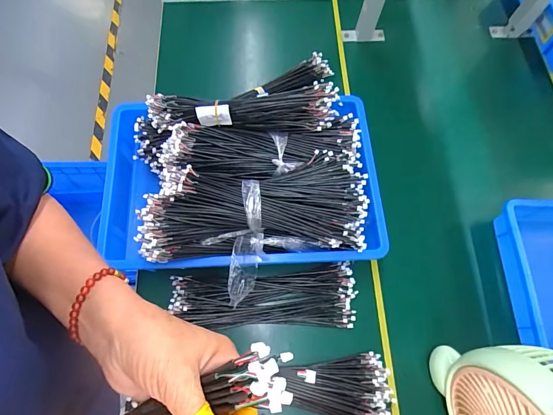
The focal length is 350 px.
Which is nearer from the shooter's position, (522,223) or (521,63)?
(522,223)

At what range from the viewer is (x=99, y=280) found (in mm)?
247

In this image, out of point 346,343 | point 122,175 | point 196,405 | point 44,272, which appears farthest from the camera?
point 122,175

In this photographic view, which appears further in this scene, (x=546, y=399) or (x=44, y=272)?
(x=546, y=399)

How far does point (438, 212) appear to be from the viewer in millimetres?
688

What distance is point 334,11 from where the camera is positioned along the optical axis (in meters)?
0.83

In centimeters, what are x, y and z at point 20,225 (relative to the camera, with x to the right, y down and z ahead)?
(-21.1, 1.4, 27.5)

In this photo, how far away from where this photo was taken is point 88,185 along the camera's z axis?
99.1 centimetres

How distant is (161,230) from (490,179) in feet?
1.92

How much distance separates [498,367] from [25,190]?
0.51 metres

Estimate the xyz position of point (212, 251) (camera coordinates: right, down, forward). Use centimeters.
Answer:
(-9.6, 6.6, 51.9)

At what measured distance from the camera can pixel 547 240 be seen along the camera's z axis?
62.9cm

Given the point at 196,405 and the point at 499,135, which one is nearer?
the point at 196,405

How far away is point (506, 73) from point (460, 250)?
43.1 cm

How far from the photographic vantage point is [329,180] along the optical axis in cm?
53.0

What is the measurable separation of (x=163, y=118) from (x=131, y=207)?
0.17 meters

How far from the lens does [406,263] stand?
719mm

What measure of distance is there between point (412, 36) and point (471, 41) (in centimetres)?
13.4

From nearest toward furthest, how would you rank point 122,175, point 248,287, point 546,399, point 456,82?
point 546,399, point 248,287, point 122,175, point 456,82

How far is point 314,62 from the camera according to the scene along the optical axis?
0.72 metres

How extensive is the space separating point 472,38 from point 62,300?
3.038ft

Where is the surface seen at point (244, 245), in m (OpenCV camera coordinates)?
(-0.050, 0.057, 0.526)

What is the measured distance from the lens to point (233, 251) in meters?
0.52
